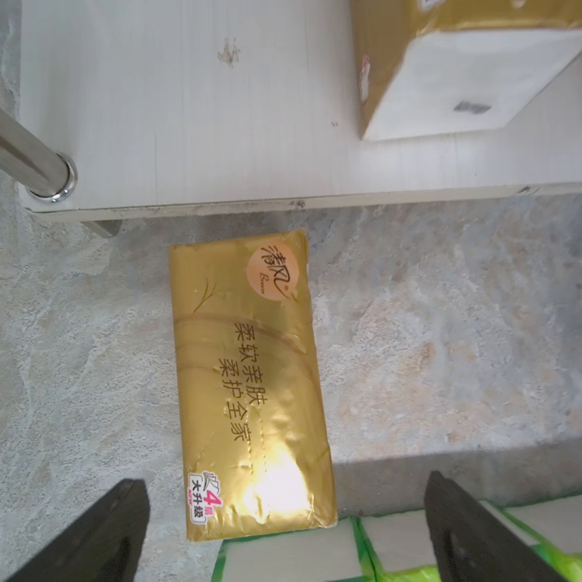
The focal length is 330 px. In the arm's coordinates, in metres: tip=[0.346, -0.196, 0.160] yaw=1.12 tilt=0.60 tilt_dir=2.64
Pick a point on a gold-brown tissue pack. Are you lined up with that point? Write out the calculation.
Gold-brown tissue pack: pixel (253, 425)
Spot straight below the gripper: (284, 421)
Offset right in the image: about -0.017 m
Offset up in the image: about -0.002 m
Image right, in the arm's axes = (cos(yaw), sin(yaw)) = (cos(1.12), sin(1.12)) = (0.436, 0.900)
Image up, in the arm's axes = (-sin(yaw), cos(yaw)) = (-0.900, 0.436)
Move = offset right * image right + offset up * image up = -0.017 * (0.436, 0.900) + (-0.002) * (-0.900, 0.436) = (-0.006, -0.016) m
New position = tip + move = (0.346, -0.196) + (-0.006, -0.016) = (0.340, -0.212) m
Length of the move = sqrt((-0.006)^2 + (-0.016)^2) = 0.017 m
Lined up (within 0.02 m)? 0.017 < 0.02, so yes
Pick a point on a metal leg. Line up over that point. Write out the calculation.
Metal leg: pixel (105, 229)
Spot straight below the gripper: (284, 421)
Offset right in the image: about -0.134 m
Offset up in the image: about 0.120 m
Image right, in the arm's axes = (cos(yaw), sin(yaw)) = (cos(1.12), sin(1.12)) = (0.436, 0.900)
Image up, in the arm's axes = (-sin(yaw), cos(yaw)) = (-0.900, 0.436)
Move = offset right * image right + offset up * image up = -0.134 * (0.436, 0.900) + 0.120 * (-0.900, 0.436) = (-0.166, -0.068) m
New position = tip + move = (0.346, -0.196) + (-0.166, -0.068) = (0.180, -0.264) m
Length of the move = sqrt((-0.166)^2 + (-0.068)^2) = 0.179 m
Lined up before moving (within 0.02 m)? 0.179 >= 0.02, so no
